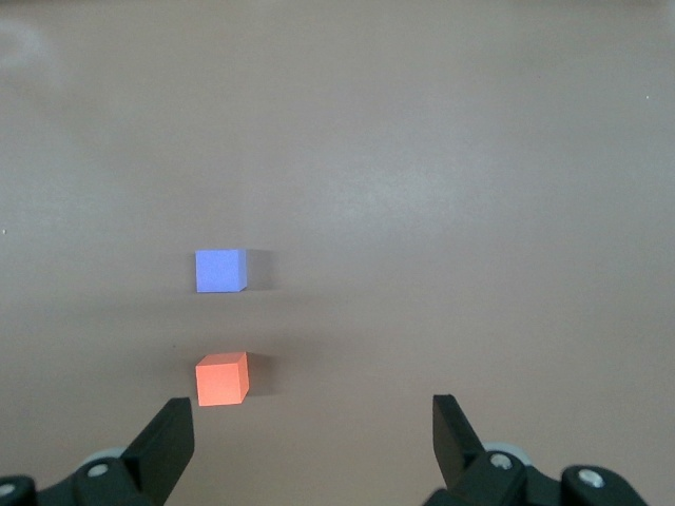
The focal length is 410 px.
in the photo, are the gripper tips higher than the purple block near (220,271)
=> no
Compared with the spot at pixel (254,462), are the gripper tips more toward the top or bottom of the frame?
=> top
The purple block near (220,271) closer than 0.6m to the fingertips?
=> yes
